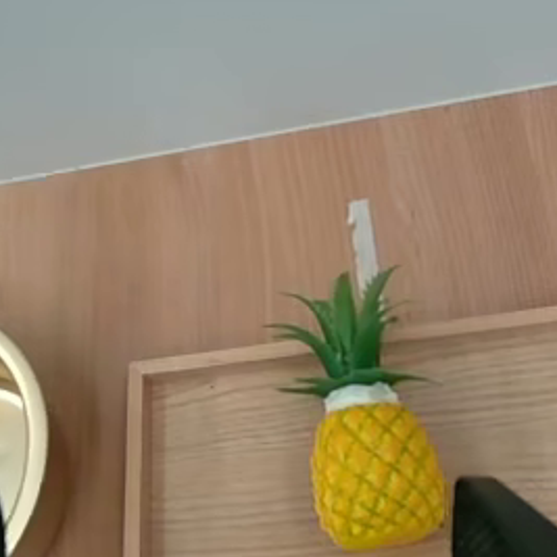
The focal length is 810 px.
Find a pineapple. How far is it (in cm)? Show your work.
Location: (380, 489)
Edges: (329, 301), (391, 546)
Apparent size = √((391 - 329)² + (546 - 301)²) = 253 px
Physical size ≈ 11.4 cm
Depth = focal length × physical size / apparent size = 810 × 11.4 / 253 = 36.5 cm
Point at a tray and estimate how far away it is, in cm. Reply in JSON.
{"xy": [543, 401], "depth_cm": 39.5}
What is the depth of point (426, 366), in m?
0.413
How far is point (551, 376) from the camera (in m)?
0.399
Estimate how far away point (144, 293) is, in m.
0.471
